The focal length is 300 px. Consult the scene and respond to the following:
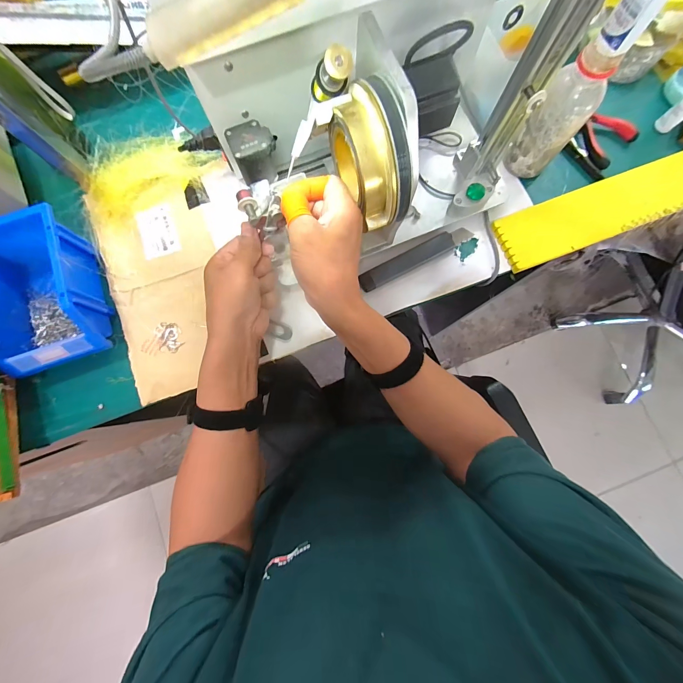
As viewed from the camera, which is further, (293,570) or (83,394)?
(83,394)

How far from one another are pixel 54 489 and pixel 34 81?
1.287 m

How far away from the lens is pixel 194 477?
0.309 metres

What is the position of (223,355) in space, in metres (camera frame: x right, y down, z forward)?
(-0.119, 0.014, 0.303)

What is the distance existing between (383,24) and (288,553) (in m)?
0.533

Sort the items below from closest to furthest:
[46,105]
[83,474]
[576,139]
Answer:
[46,105] → [576,139] → [83,474]

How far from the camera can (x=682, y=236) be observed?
65.8 centimetres

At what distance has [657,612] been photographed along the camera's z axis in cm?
16.8

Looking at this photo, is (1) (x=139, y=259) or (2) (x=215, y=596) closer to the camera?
(2) (x=215, y=596)

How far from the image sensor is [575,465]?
981 mm

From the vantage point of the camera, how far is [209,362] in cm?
30.3

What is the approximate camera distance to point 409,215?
42.1cm

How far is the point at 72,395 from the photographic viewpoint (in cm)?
40.2

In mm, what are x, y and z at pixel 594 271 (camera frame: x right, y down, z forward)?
(872, -241, 1032)

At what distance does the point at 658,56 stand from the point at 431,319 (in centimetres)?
76.3

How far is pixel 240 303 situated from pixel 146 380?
20.1 centimetres

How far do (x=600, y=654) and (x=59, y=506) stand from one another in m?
1.550

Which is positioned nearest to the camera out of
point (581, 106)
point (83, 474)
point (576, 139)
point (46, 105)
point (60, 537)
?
point (581, 106)

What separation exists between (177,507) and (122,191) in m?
0.428

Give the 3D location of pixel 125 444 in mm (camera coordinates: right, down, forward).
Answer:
(-787, 375, 1090)

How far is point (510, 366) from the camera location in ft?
3.572

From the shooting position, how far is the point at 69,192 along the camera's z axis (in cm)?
41.1

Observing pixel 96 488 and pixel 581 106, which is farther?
pixel 96 488
